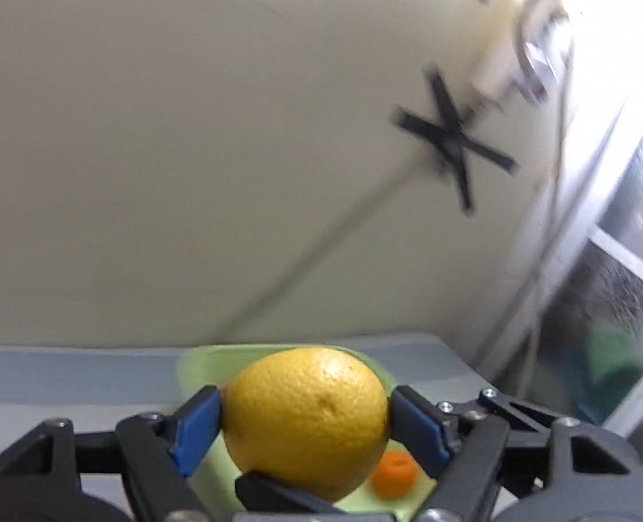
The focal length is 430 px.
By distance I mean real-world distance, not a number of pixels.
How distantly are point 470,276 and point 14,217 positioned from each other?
57.0 centimetres

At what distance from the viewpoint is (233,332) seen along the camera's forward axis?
410 millimetres

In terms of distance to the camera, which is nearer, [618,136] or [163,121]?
[163,121]

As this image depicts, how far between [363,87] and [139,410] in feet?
1.032

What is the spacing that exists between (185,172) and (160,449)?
0.249 m

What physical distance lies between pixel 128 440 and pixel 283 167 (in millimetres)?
284

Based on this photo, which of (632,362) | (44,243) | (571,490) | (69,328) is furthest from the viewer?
(632,362)

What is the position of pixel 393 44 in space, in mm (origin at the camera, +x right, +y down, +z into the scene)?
(62, -185, 326)

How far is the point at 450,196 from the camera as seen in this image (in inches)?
18.83

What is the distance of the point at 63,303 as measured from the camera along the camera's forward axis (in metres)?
0.290

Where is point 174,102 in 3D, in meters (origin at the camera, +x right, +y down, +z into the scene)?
(-0.099, -0.110, 0.263)

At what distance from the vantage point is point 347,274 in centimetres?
45.4

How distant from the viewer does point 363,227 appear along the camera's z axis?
42.9 cm

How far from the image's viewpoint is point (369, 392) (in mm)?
127

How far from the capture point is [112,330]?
1.079ft

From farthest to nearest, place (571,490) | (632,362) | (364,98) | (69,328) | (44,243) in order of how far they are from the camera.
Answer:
(632,362) → (364,98) → (69,328) → (44,243) → (571,490)

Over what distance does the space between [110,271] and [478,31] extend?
1.322ft

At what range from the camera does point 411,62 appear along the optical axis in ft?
1.135

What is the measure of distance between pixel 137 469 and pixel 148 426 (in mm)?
22

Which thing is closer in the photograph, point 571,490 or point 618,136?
point 571,490

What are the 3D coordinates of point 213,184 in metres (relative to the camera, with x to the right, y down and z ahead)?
(-0.082, -0.059, 0.314)

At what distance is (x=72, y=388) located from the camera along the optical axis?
27.4 cm

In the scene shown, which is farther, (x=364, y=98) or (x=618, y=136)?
(x=618, y=136)
